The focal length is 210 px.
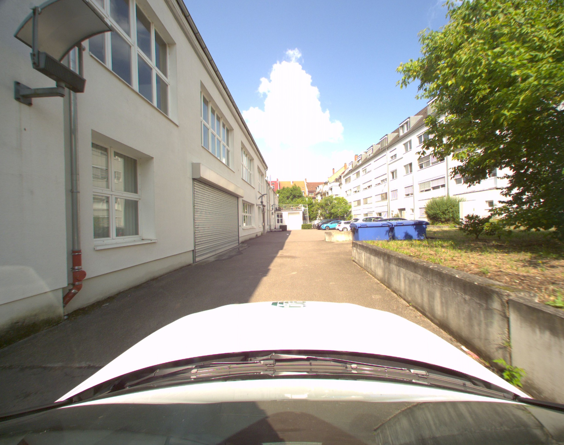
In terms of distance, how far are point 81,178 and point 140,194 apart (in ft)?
8.89

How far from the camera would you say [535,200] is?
14.8ft

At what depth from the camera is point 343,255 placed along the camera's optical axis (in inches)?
341

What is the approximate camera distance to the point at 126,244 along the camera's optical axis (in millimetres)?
4850

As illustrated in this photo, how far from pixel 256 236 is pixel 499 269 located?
18.6 m

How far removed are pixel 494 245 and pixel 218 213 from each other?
10224mm

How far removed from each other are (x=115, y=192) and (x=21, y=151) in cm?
172

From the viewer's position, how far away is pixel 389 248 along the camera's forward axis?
5029 millimetres

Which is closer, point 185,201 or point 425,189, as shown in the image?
point 185,201

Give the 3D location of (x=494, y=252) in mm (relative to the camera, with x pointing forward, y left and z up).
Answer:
(4060, -4004, -600)

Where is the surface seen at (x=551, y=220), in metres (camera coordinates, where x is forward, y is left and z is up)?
(3.39, -4.27, 0.01)

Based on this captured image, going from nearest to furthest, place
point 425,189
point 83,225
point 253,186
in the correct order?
point 83,225
point 253,186
point 425,189

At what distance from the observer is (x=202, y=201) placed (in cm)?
881

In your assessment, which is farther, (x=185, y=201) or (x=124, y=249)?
(x=185, y=201)

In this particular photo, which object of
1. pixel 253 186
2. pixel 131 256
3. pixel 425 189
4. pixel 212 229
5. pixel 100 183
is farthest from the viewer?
pixel 425 189

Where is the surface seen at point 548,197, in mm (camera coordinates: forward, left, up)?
(3964, -4921, 436)

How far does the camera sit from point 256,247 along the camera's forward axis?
12665 millimetres

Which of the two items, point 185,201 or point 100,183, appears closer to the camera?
point 100,183

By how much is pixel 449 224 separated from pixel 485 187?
7.45 feet

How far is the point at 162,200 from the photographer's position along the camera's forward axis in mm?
6514

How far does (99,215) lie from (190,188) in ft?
13.2

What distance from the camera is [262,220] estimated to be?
81.1 ft

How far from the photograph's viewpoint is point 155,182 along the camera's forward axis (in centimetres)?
656
